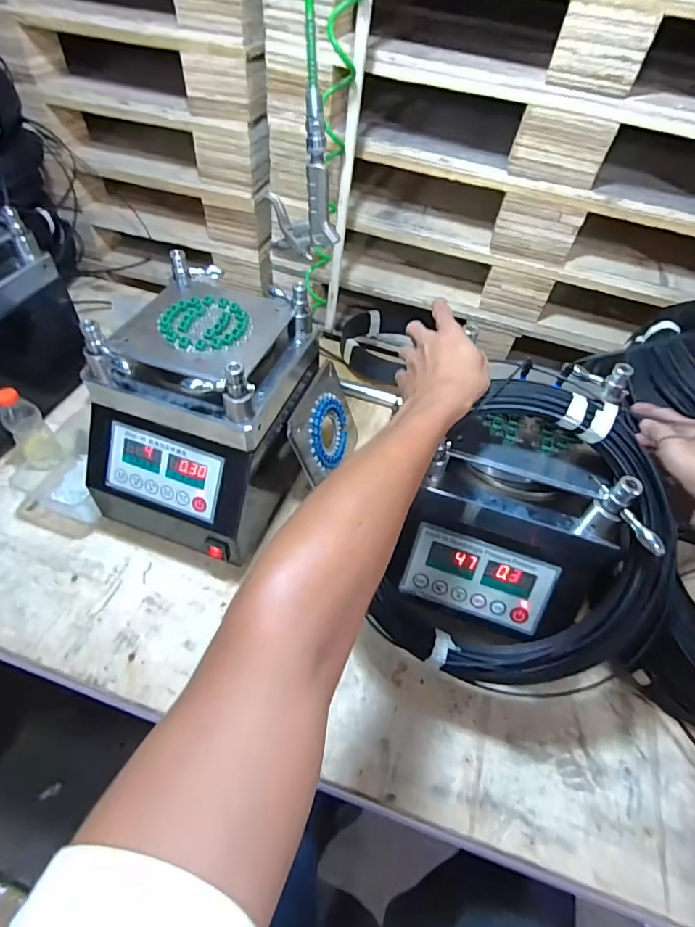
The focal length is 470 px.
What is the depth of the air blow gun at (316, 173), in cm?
53.4
